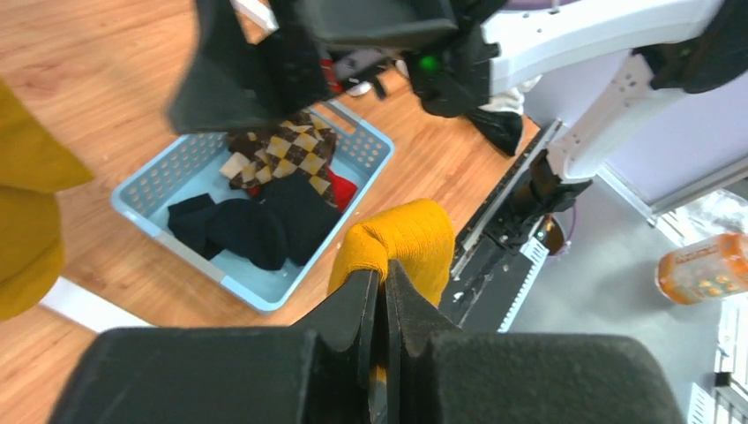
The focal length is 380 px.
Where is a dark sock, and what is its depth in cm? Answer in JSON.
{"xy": [295, 200], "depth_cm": 47.0}
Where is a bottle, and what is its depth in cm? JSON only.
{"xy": [702, 269], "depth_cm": 66.3}
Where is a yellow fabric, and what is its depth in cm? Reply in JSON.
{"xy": [26, 256], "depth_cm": 28.3}
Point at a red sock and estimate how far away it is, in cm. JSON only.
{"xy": [344, 187], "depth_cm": 51.1}
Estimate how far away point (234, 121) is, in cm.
19.9
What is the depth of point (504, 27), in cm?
30.8
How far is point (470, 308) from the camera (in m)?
0.565
